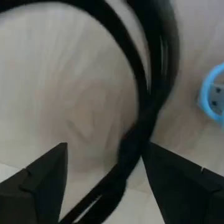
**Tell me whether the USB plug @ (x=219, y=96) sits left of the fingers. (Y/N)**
N

